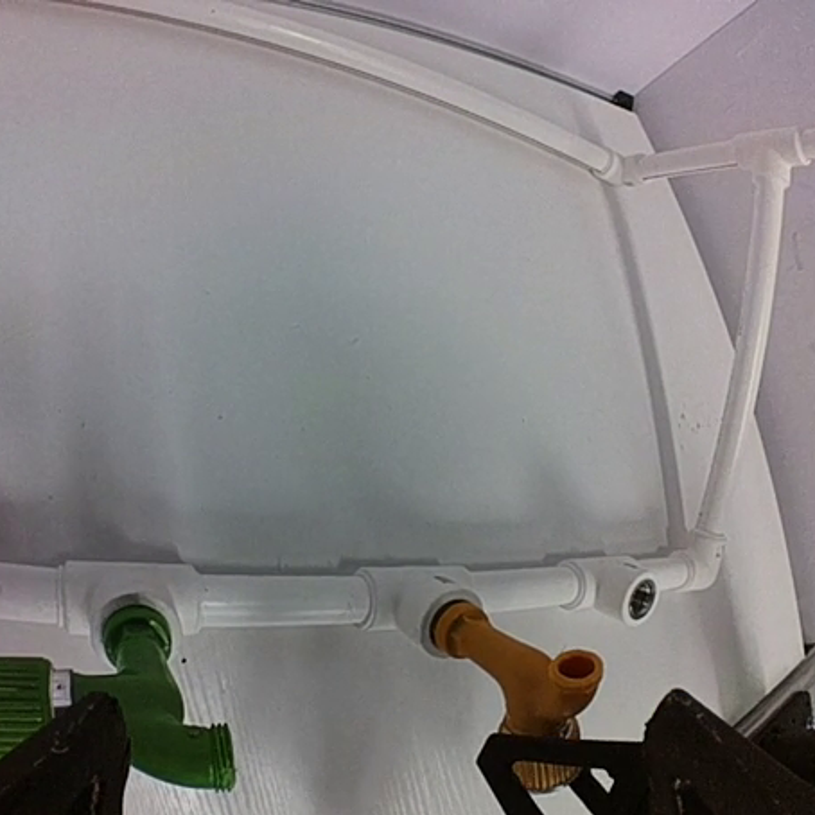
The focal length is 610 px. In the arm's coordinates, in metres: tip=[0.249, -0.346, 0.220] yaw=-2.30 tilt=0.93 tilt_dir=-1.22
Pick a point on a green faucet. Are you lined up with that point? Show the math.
Green faucet: pixel (6, 695)
Spot straight below the gripper: (160, 654)
Error right in the picture ~ -0.068 m
Error up in the picture ~ -0.010 m
Picture right, in the arm's axes = (cos(yaw), sin(yaw)) = (cos(-2.30), sin(-2.30)) = (-0.666, -0.746)
Picture up, in the arm's axes = (-sin(yaw), cos(yaw)) = (0.746, -0.666)
Move = error right * picture right + error up * picture up = -0.068 * (-0.666, -0.746) + (-0.010) * (0.746, -0.666) = (0.038, 0.057) m
Target = tip + move = (0.249, -0.346) + (0.038, 0.057) = (0.287, -0.289) m
Length of the move = sqrt(0.038**2 + 0.057**2) = 0.069 m
Lined up (within 0.02 m)? 0.069 >= 0.02, so no
